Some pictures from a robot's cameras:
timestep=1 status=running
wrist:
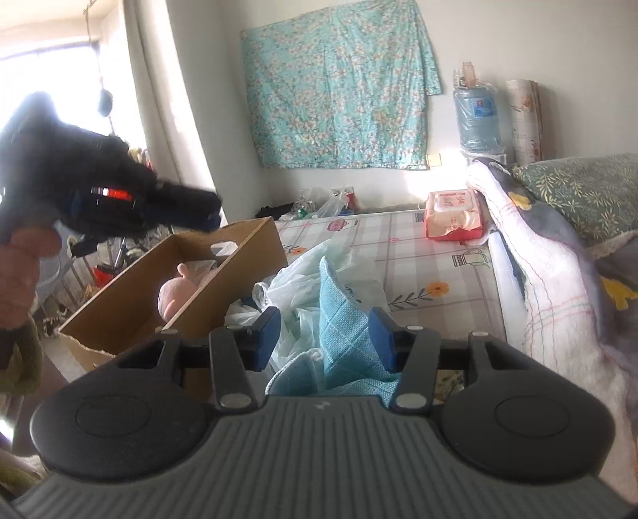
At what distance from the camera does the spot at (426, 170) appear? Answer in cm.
197 cm
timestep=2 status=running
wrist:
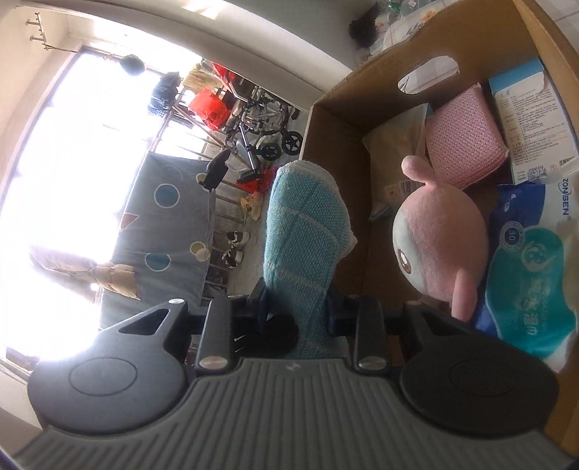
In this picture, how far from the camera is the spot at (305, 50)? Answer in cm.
132 cm
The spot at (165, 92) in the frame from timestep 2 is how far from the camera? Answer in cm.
205 cm
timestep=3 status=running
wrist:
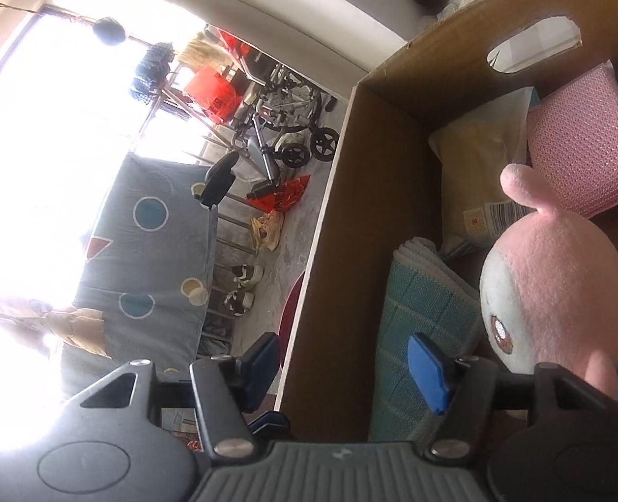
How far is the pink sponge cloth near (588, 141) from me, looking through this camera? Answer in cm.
18 cm
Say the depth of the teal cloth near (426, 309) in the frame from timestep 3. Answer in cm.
23 cm
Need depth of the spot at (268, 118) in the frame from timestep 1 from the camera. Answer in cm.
211 cm
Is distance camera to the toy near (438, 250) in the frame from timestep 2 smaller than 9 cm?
No
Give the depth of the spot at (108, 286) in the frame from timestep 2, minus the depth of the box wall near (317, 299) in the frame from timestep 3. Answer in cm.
124 cm
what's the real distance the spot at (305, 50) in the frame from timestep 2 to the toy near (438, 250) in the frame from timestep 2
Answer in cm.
151 cm
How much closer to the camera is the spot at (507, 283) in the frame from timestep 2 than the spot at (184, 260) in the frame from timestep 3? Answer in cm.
226 cm
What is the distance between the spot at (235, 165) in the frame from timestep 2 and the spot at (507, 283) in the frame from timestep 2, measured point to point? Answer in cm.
226 cm
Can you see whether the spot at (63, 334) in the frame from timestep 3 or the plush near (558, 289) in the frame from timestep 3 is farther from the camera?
The spot at (63, 334) in the frame from timestep 3
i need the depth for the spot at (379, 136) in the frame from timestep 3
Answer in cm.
28 cm
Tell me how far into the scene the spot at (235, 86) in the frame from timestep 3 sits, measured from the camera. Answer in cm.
202 cm
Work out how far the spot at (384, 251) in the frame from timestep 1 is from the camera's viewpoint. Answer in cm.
59 cm
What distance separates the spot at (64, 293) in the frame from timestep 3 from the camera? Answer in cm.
215 cm
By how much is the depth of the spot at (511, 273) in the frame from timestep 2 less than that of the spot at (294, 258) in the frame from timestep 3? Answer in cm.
185 cm
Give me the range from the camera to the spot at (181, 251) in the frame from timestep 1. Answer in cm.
66 cm
